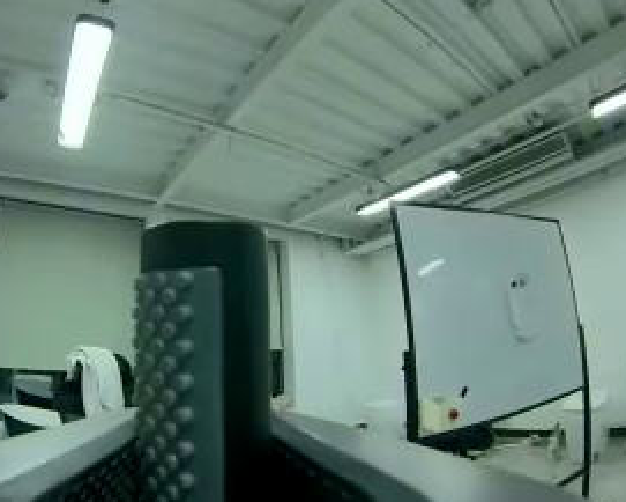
Which of the point at (236, 156) or the point at (345, 220) is the shorter distance from the camera?
Answer:
the point at (236, 156)
Which of the point at (151, 12) or the point at (400, 68) is the shorter distance from the camera?
Answer:
the point at (151, 12)
Which of the point at (259, 17) or the point at (294, 375) is the shorter distance from the camera?
Answer:
the point at (259, 17)
Report the point-to-point distance between the point at (345, 220) and the point at (400, 68). No need to be exact. Say it as you would aloud.
Answer:
nine feet
What distance separates the point at (345, 405) from the camera? No need to be exact. Say it as you would aloud.
Answer:
fifteen feet
Distance from the point at (259, 17) to the point at (345, 405)? No need to be exact. Say it as you would aloud.
Answer:
fifteen feet
What is the Euclidean distance between the point at (151, 12) and the point at (236, 156)? No need to be exact. Say it as you would aloud.
Answer:
five feet
